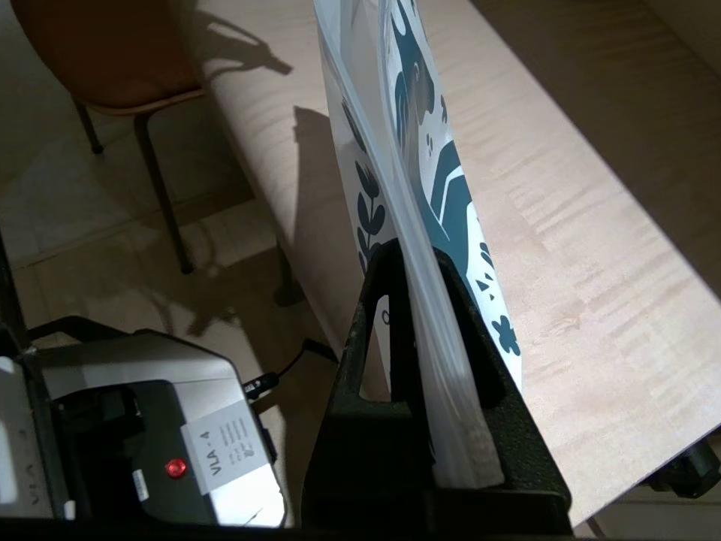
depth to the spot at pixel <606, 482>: 0.236 m
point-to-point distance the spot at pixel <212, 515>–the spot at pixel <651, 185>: 0.650 m
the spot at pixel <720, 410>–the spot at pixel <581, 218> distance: 0.131 m
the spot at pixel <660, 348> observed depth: 0.271 m
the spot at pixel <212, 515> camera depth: 0.658 m
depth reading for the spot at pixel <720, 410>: 0.258 m
